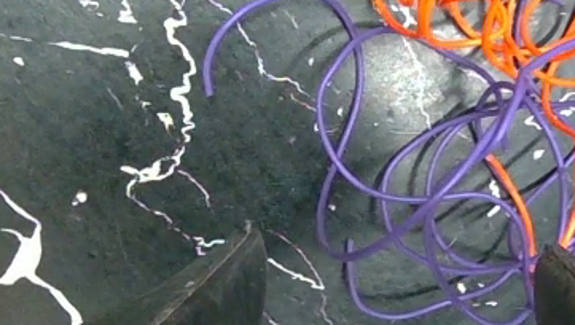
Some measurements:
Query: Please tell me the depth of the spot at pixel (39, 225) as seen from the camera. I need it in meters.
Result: Roughly 0.203m.
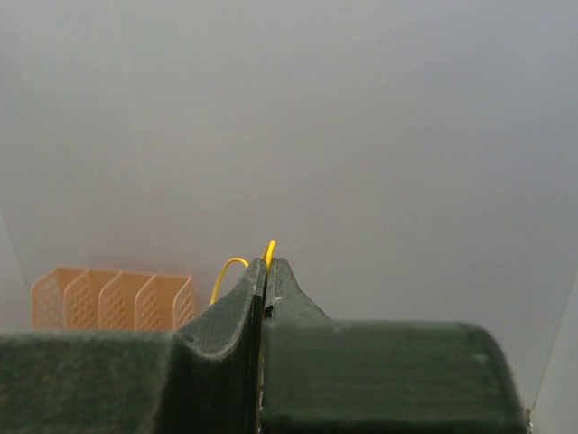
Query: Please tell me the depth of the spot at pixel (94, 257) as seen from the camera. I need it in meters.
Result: Roughly 0.904m.
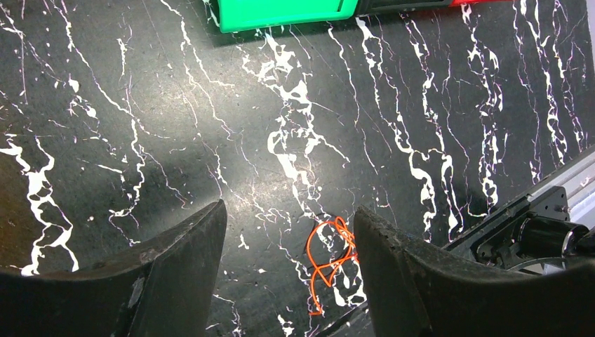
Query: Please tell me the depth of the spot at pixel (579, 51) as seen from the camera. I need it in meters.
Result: Roughly 0.451m.
